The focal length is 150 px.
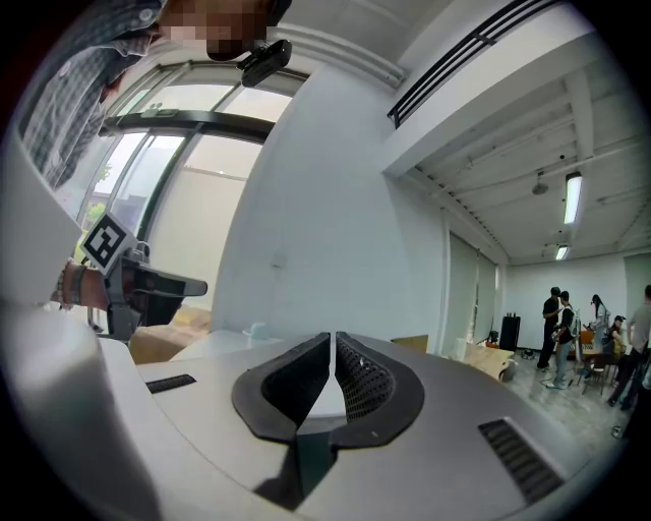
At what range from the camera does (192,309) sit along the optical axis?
1.01m

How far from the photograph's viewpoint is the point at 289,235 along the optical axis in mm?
1069

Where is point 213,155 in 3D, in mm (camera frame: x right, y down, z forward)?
(-1241, -1095, 1205)

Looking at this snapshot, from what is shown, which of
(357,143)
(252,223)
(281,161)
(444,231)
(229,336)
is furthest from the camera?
(444,231)

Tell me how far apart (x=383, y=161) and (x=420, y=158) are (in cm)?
42.0

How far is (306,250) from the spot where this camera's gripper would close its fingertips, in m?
1.01

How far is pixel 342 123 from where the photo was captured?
54.95 inches

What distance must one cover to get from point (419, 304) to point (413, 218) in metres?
0.94

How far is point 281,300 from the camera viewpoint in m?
1.00

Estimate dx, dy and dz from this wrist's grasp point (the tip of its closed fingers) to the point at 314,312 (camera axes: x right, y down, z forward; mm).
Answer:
(-106, 336, 958)

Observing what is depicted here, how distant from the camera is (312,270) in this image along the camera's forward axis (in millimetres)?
1099

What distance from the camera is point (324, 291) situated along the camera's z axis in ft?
3.64

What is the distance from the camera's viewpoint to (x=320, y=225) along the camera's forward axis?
116.2 centimetres

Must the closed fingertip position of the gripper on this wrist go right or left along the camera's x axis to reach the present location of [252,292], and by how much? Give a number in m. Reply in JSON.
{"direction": "left", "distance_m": 0.506}

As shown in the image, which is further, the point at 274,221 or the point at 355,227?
the point at 355,227

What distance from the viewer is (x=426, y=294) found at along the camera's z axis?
150.8cm

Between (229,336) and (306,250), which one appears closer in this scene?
(229,336)

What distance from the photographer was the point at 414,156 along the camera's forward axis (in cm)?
117.8

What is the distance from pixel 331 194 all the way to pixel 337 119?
104.9cm

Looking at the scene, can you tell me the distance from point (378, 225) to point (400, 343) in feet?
3.69

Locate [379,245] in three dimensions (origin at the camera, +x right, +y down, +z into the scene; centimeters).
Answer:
(44.1, -11.6, 133.6)

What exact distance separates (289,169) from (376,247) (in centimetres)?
99.2

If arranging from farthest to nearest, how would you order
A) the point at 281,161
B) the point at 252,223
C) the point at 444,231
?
the point at 444,231
the point at 281,161
the point at 252,223

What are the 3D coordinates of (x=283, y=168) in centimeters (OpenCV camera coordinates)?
(-38.0, -72.7, 110.5)

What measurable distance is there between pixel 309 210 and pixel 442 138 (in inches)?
49.75

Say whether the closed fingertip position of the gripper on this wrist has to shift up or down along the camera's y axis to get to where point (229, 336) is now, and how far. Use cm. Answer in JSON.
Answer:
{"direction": "down", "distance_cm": 39.1}
